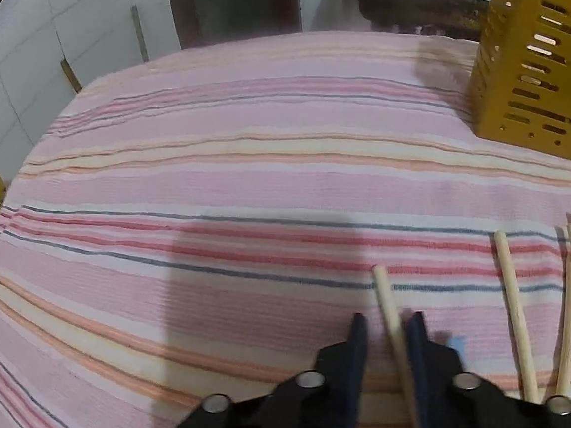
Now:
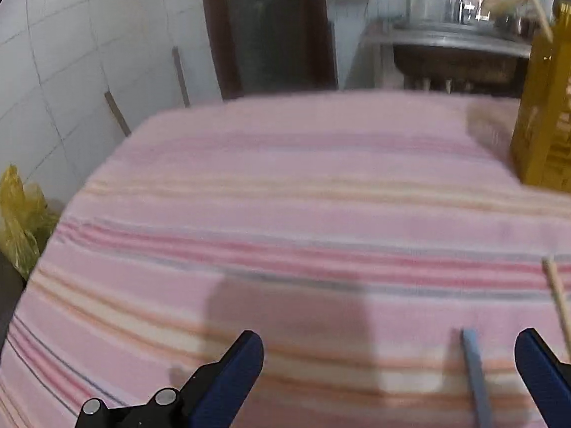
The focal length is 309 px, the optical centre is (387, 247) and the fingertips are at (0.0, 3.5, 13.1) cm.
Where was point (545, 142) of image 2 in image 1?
[506, 84]
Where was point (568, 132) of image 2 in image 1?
[537, 74]
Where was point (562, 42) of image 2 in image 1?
out of view
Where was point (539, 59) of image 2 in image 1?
out of view
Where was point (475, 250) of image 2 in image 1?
[401, 220]
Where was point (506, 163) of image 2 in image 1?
[458, 111]
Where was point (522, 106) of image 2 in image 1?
[483, 42]
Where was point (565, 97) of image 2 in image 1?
[535, 30]
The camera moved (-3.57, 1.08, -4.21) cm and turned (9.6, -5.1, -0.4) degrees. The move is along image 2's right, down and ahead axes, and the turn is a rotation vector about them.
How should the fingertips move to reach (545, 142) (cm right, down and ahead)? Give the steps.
Same point in image 1: (506, 84)
Lens distortion: too large to triangulate
Depth by eye ≈ 21.4 cm
Right of the camera ≈ 12.7 cm
Down from the camera ≈ -8.4 cm
Offset = (right, down, depth) - fingertips = (12.7, -8.4, 21.4) - (0.0, 3.5, 13.1) = (12.7, -11.9, 8.3) cm
Between the fingers? no
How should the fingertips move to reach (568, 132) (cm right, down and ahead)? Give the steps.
Same point in image 1: (537, 74)
Lens distortion: too large to triangulate
Depth by eye ≈ 20.1 cm
Right of the camera ≈ 14.3 cm
Down from the camera ≈ -9.1 cm
Offset = (right, down, depth) - fingertips = (14.3, -9.1, 20.1) - (0.0, 3.5, 13.1) = (14.3, -12.6, 7.0) cm
Between the fingers? no
